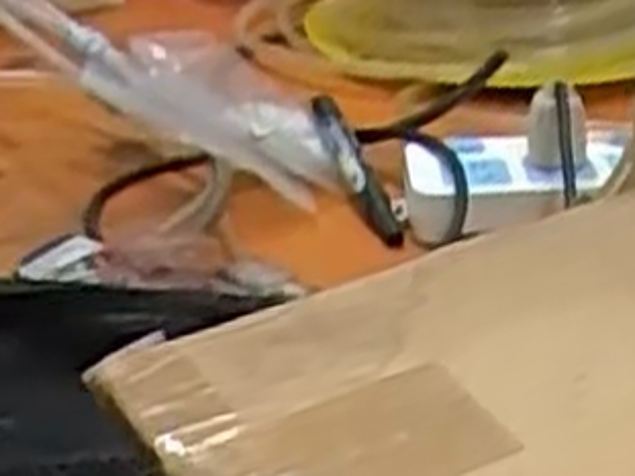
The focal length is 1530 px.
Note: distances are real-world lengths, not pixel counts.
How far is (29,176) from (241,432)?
609 mm

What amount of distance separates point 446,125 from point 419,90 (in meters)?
0.132

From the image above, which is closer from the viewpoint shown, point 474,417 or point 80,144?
point 474,417

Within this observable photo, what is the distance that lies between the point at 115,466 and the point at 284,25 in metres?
0.598

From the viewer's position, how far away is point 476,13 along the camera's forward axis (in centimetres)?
94.4

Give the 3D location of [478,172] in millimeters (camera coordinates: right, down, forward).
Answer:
(78, -32, 740)

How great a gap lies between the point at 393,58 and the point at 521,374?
2.022 feet

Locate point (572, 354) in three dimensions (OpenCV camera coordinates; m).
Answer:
(0.059, 0.027, 0.352)

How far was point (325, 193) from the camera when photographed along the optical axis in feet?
2.661

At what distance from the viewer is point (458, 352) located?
0.356m

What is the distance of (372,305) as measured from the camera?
0.384 metres

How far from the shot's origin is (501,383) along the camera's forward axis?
0.339 m

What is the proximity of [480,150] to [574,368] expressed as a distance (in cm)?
42.1

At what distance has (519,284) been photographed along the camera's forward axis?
38.9 cm

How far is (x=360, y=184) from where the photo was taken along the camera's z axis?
78.7 cm

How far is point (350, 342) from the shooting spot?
37.1 centimetres

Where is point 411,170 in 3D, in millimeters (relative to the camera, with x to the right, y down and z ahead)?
(46, -33, 753)

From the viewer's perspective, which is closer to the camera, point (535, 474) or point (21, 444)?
point (535, 474)

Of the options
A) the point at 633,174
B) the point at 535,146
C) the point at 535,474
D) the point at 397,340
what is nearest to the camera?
the point at 535,474

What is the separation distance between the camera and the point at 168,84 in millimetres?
835

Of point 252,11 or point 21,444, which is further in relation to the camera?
point 252,11

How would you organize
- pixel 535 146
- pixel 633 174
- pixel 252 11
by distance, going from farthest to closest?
1. pixel 252 11
2. pixel 535 146
3. pixel 633 174

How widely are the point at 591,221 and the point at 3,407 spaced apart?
0.212 meters
